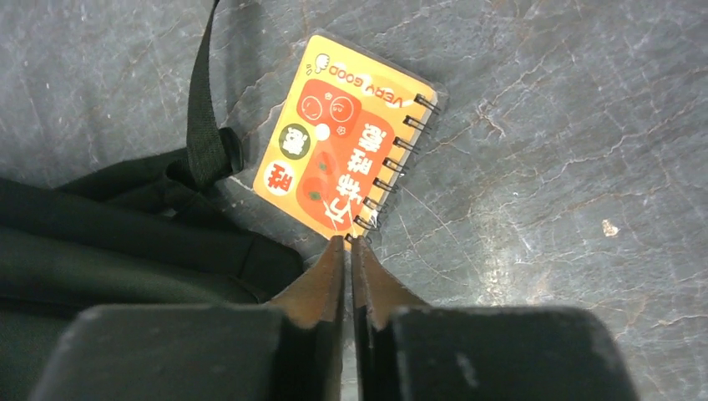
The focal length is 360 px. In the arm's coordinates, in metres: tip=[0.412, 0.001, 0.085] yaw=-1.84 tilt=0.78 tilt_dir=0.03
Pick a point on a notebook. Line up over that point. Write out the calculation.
Notebook: pixel (360, 106)
Where the gripper would land: (381, 213)
Gap right in the image ≈ -0.012 m
Gap up in the image ≈ 0.061 m
Image right, in the arm's axes = (cos(yaw), sin(yaw)) = (cos(-1.84), sin(-1.84)) = (-0.266, -0.964)
Image up, in the arm's axes = (-sin(yaw), cos(yaw)) = (0.964, -0.266)
Move = gap right × image right + gap up × image up = -0.012 × (-0.266, -0.964) + 0.061 × (0.964, -0.266) = (0.062, -0.005) m
Goal = tip + move = (0.412, 0.001) + (0.062, -0.005) = (0.474, -0.004) m
Distance to move = √(0.062² + (-0.005)²) = 0.062 m
Lined up already (within 0.02 m)? 0.062 ≥ 0.02, so no
